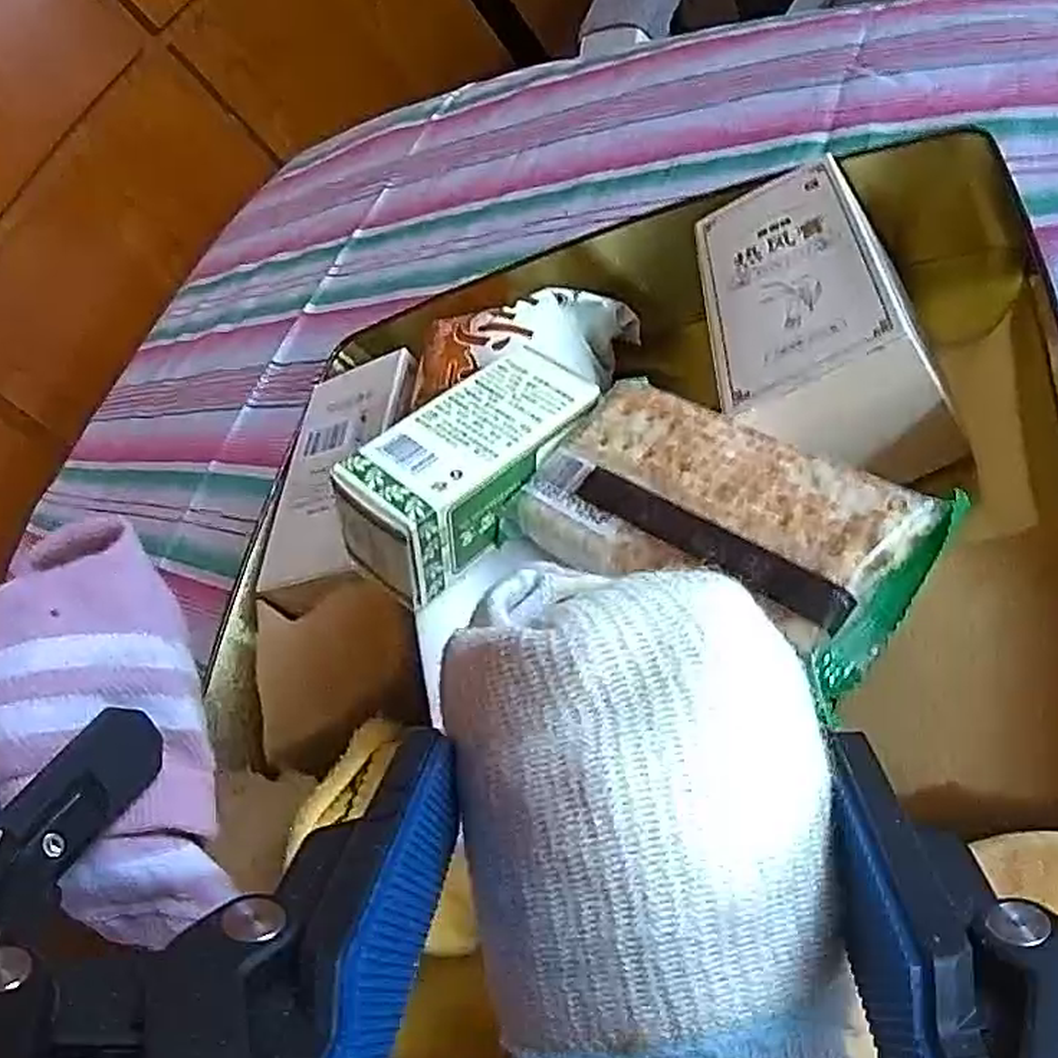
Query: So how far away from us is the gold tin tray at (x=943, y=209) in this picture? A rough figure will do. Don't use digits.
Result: two hundred sixty millimetres
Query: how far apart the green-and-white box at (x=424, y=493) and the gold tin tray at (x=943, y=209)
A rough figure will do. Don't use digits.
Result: one hundred eighty-four millimetres
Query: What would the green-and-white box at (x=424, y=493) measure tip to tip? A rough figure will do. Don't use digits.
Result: seventy-four millimetres
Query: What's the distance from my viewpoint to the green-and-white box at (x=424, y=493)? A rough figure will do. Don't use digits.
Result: two hundred four millimetres
